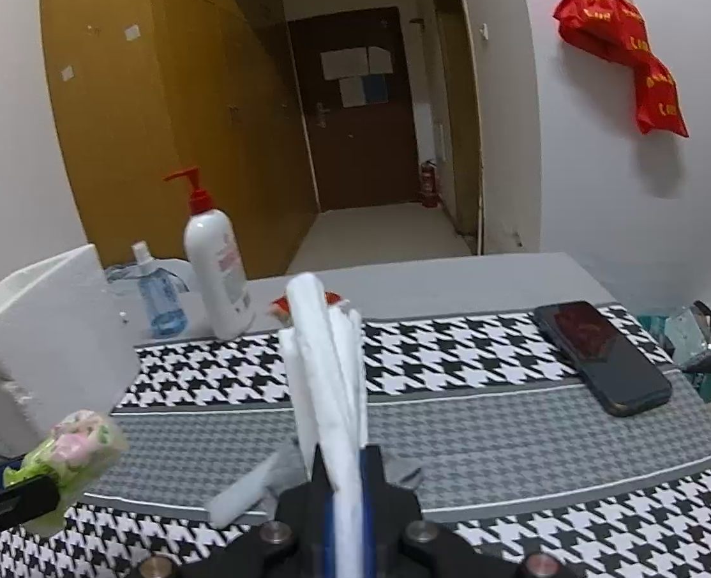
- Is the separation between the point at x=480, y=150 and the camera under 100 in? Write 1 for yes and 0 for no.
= 1
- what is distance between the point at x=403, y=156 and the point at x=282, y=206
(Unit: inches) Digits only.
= 62.4
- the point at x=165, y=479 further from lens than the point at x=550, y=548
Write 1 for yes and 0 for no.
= 1
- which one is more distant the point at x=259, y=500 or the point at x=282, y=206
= point at x=282, y=206
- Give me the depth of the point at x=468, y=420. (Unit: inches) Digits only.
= 10.9
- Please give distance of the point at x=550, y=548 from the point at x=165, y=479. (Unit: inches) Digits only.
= 11.1
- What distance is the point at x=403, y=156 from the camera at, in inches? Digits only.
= 146.1
